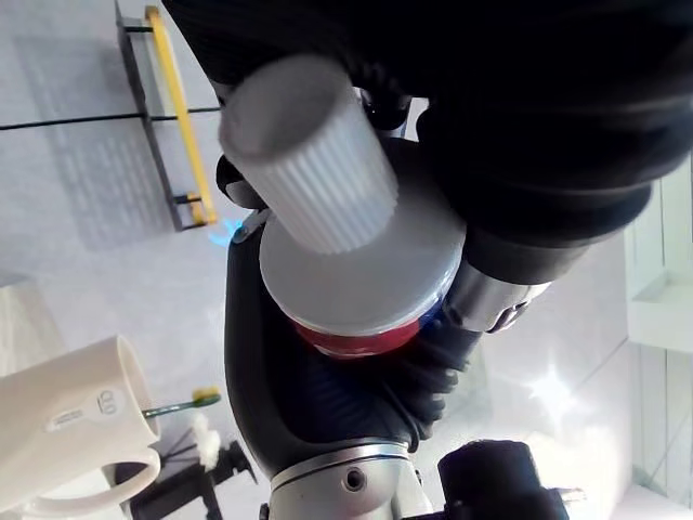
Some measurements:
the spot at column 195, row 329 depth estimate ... 0.548 m
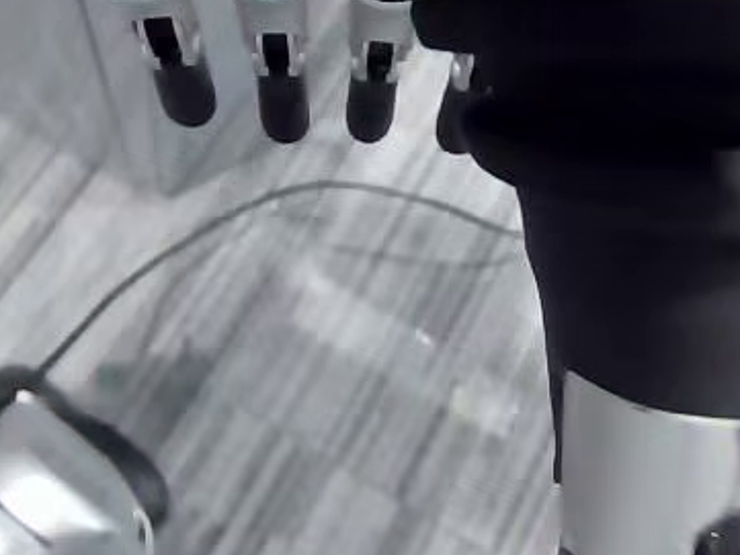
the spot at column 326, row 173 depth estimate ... 0.673 m
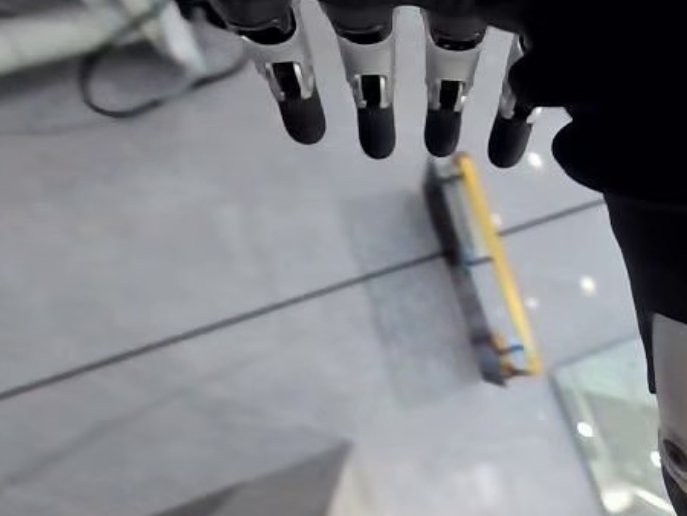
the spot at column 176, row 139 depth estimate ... 0.690 m
